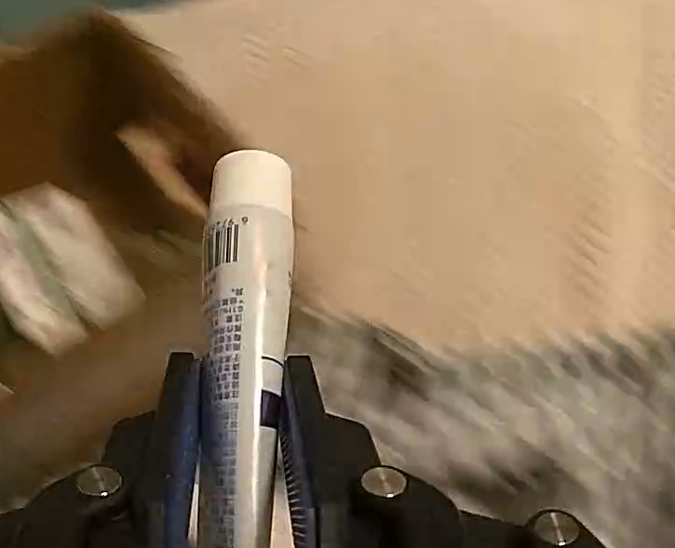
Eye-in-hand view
Input: What's the distance from my viewpoint to point (162, 429) (inches)?
Output: ~3.6 inches
Input: How much depth separates the white cap at (252, 184) from point (445, 73) (inches)?
Output: ~11.9 inches
Input: Guess how far the cream cover at (519, 121) is from the lens. I need it in inches.
Output: ~15.5 inches
Input: What distance is the box at (91, 102) from the camera at (inches)?
Output: ~15.5 inches
Input: Say which is nearer to the lens: point (561, 456) or point (348, 189).
Output: point (561, 456)
Input: Guess how far point (626, 496) is from the lens. I need it in inches.
Output: ~9.8 inches
